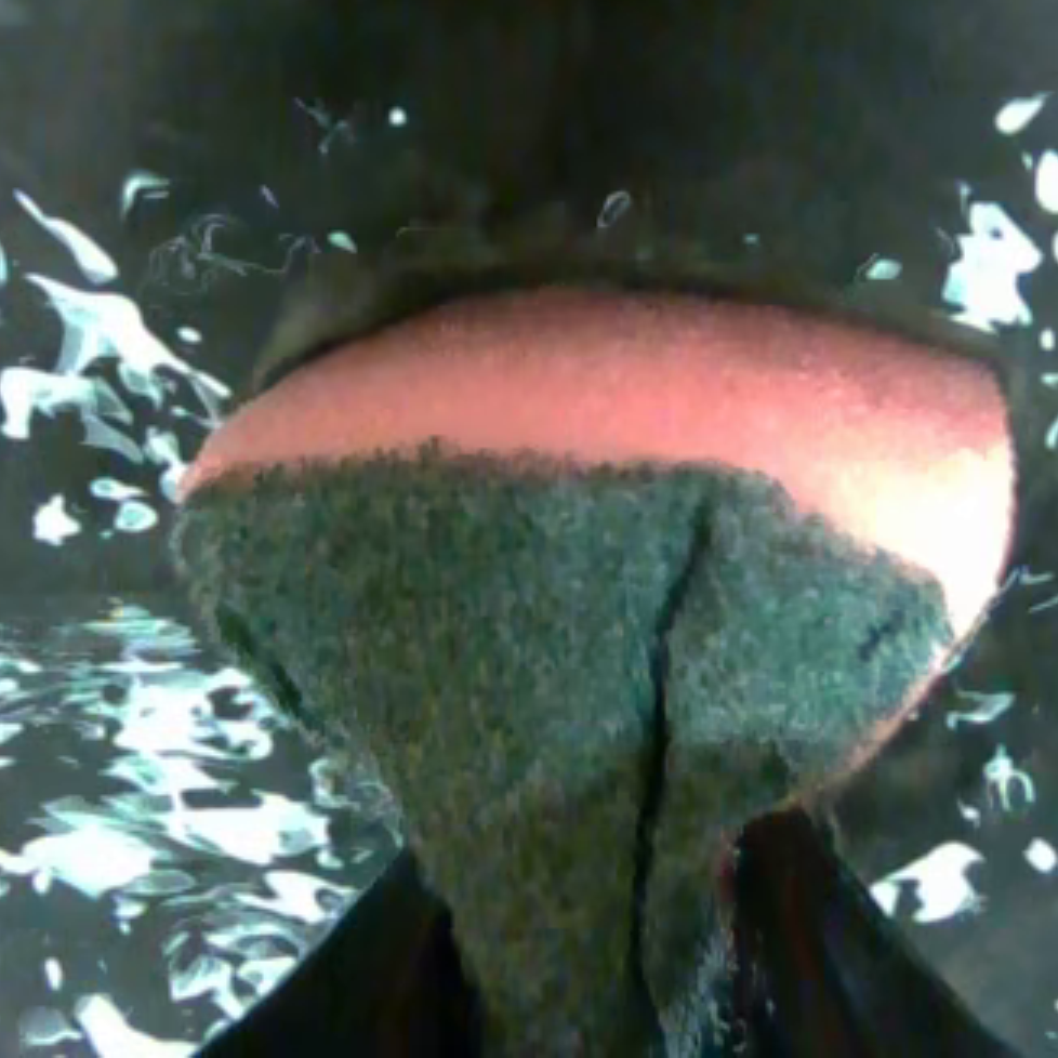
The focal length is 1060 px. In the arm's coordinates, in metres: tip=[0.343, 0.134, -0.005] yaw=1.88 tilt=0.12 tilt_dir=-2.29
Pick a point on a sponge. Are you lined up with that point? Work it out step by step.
Sponge: at (618, 592)
Spot straight below the gripper: (609, 849)
Gap right in the picture ≈ 0.002 m
Gap up in the picture ≈ 0.035 m
Picture right, in the arm's axes = (cos(yaw), sin(yaw)) = (cos(1.88), sin(1.88)) = (-0.304, 0.953)
Picture up, in the arm's axes = (-sin(yaw), cos(yaw)) = (-0.953, -0.304)
Move = gap right × picture right + gap up × picture up = 0.002 × (-0.304, 0.953) + 0.035 × (-0.953, -0.304) = (-0.034, -0.009) m
Goal = tip + move = (0.343, 0.134) + (-0.034, -0.009) = (0.309, 0.125) m
Length of the move = √((-0.034)² + (-0.009)²) = 0.035 m
Lined up (within 0.02 m)? 0.035 ≥ 0.02, so no
